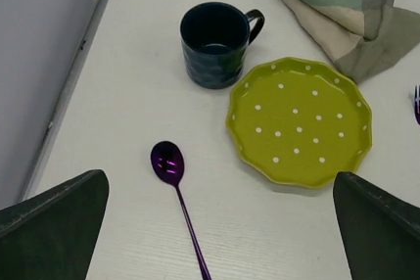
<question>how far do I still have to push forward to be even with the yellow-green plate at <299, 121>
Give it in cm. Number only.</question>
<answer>25.8</answer>
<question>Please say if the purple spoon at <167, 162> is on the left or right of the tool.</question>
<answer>left</answer>
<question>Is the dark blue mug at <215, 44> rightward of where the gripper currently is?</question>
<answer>No</answer>
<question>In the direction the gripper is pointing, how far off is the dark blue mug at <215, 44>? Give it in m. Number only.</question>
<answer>0.365</answer>
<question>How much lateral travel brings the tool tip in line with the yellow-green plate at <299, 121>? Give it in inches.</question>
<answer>right 3.6</answer>
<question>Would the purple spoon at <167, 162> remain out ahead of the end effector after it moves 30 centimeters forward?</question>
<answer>No</answer>
